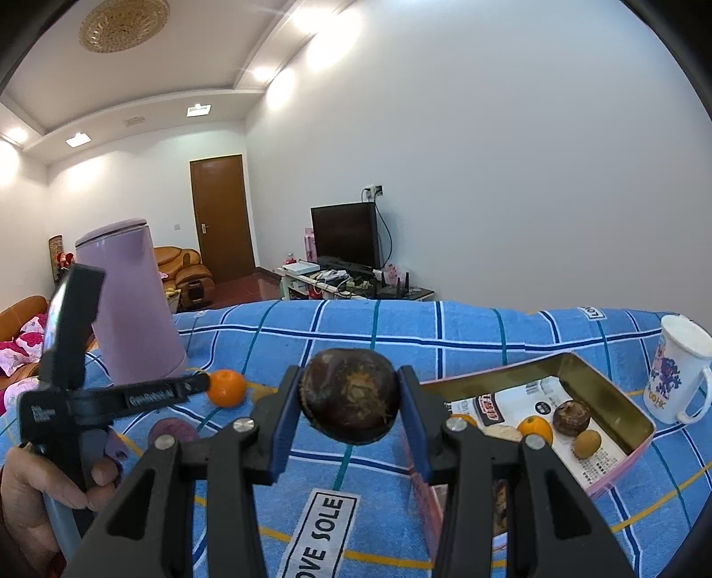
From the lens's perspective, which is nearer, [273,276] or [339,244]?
[339,244]

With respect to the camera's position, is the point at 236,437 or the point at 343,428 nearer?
the point at 236,437

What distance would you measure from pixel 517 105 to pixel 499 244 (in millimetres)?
692

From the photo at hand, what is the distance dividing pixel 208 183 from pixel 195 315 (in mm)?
4252

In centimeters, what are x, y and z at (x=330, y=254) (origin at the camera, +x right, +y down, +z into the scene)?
(-13.3, -40.8, 217.5)

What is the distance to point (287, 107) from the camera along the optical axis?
2429mm

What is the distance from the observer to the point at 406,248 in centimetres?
166.9

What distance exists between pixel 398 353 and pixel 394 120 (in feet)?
5.402

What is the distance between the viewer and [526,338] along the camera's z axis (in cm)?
26.8

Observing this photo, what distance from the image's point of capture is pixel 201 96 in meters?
2.449

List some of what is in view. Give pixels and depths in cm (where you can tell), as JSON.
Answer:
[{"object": "white printed mug", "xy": [679, 376]}, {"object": "pink tin box", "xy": [623, 463]}, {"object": "dark brown round fruit", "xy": [350, 401], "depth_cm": 9.4}, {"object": "small brown fruit", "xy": [586, 443]}]

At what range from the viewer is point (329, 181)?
7.098 ft

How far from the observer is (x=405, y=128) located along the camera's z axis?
1.365 meters

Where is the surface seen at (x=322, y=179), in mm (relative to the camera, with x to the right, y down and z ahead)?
(-217, -1106, 2235)

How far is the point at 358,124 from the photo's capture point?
5.459 feet

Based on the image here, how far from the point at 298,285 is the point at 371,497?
7.521ft

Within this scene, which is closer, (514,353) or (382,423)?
(382,423)

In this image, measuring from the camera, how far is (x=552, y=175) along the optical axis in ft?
2.619
